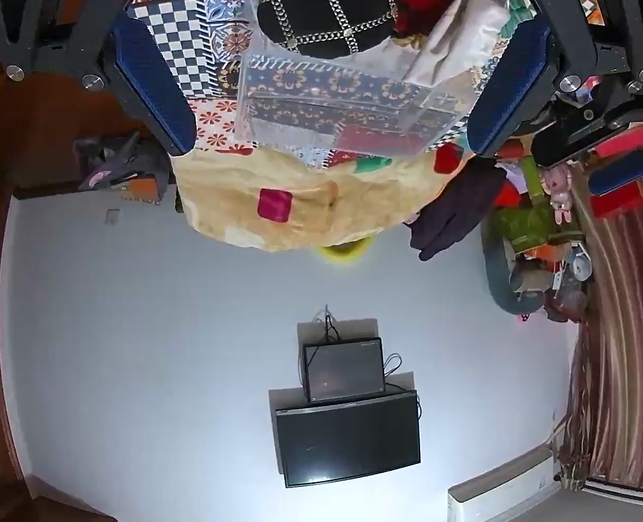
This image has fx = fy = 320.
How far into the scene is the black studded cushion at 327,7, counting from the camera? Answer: About 7.7 inches
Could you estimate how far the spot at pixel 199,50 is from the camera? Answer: About 12.0 inches
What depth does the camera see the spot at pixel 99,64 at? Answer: About 2.2 inches
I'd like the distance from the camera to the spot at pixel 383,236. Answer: About 69.8 inches
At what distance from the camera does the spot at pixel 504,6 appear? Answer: About 7.4 inches
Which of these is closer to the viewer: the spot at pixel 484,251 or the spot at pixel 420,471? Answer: The spot at pixel 420,471
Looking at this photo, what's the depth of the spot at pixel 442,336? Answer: About 67.0 inches
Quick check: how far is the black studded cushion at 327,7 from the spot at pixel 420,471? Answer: About 79.3 inches
